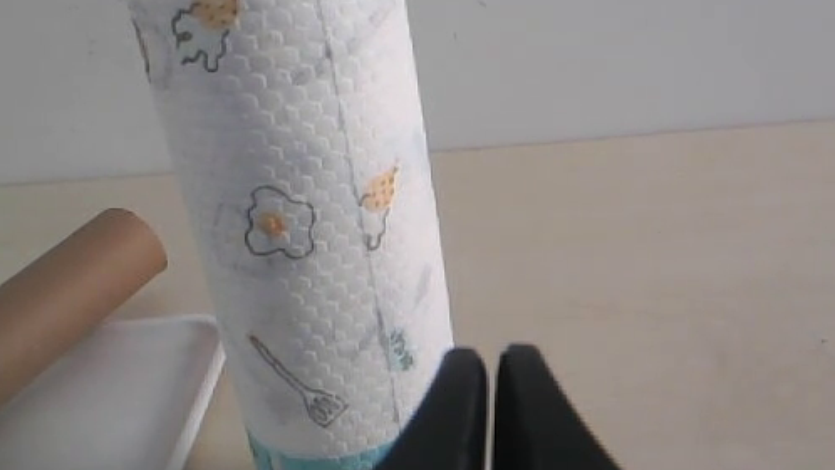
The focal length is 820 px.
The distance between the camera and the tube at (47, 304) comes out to eighteen inches.
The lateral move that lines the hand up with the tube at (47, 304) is nine inches to the left.
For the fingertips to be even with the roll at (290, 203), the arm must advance five inches.
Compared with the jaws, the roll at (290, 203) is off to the left.
